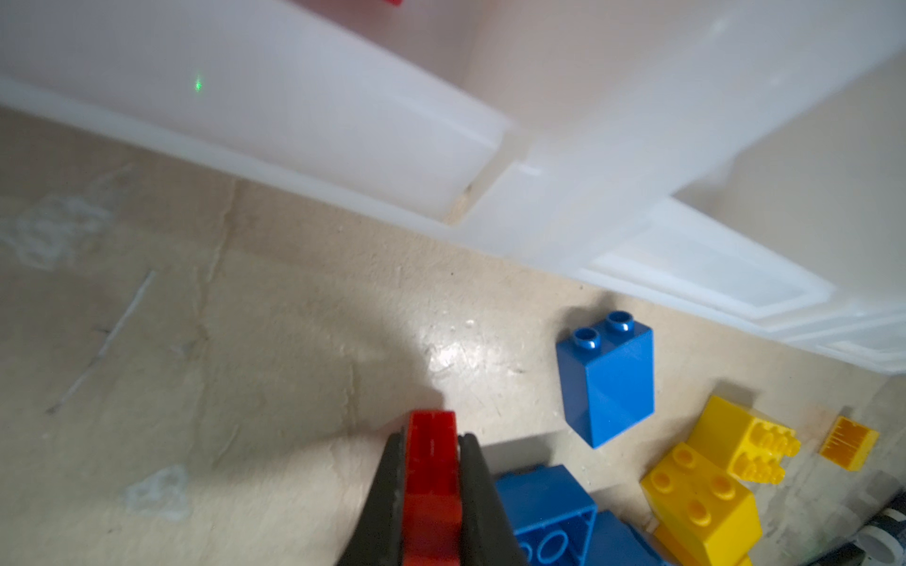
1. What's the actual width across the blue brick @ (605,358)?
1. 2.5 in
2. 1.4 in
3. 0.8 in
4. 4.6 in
2.
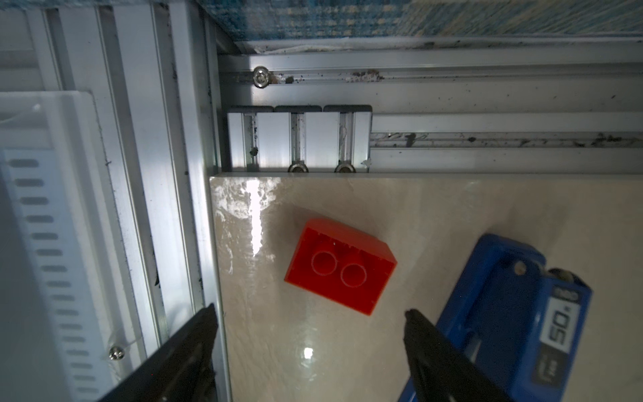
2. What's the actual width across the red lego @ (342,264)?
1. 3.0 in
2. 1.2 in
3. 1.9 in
3.
